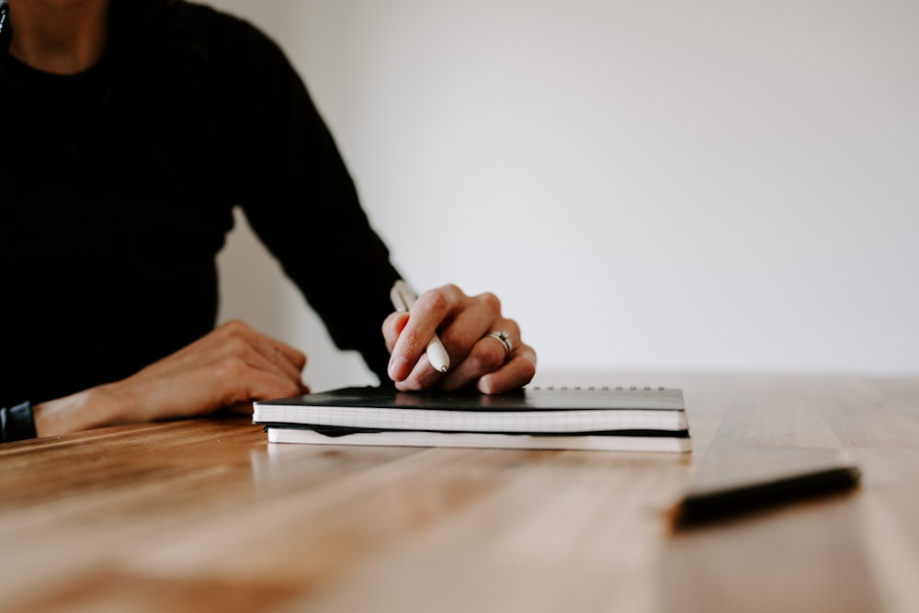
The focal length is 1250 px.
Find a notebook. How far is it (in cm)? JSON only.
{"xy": [484, 420], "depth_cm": 58.3}
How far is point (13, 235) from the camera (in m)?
0.856
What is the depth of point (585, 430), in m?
0.569
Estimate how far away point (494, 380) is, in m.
0.665
